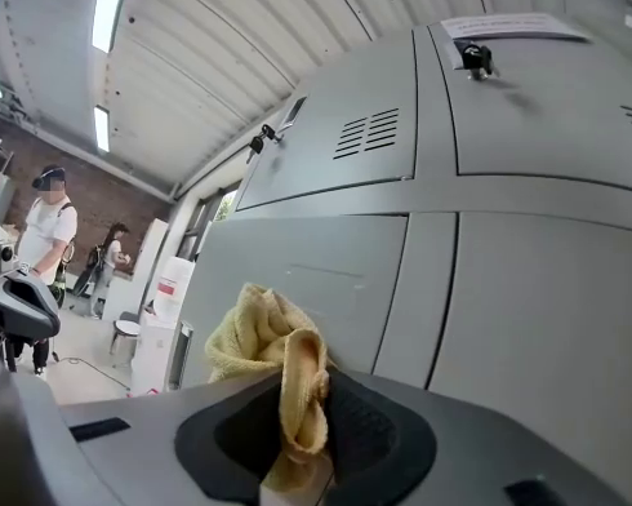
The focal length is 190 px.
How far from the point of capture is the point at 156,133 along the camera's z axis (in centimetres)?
218.8

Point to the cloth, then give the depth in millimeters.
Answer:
[271,344], 114 millimeters

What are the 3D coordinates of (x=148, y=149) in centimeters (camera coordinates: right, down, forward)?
(-284.7, -187.1, 255.0)

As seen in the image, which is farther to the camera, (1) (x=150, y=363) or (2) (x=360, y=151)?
(1) (x=150, y=363)

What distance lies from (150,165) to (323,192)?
4.792 metres

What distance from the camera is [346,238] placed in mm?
146

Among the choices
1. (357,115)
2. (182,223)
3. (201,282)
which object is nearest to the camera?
(357,115)

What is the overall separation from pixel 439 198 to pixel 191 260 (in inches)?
121.73

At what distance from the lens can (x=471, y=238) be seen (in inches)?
3.72

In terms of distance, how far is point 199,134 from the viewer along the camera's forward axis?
7.216 feet

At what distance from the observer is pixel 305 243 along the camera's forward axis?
6.62 inches

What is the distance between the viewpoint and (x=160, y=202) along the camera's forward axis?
368.0cm

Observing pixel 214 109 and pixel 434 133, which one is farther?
pixel 214 109

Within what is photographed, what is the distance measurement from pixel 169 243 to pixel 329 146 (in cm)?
392.8

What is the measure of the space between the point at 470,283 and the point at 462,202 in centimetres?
5.2

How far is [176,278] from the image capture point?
4.058ft

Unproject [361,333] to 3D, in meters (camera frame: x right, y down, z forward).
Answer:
(0.028, 0.048, 0.110)

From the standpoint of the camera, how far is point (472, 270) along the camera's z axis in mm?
88

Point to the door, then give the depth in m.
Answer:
[320,266], 0.148 m
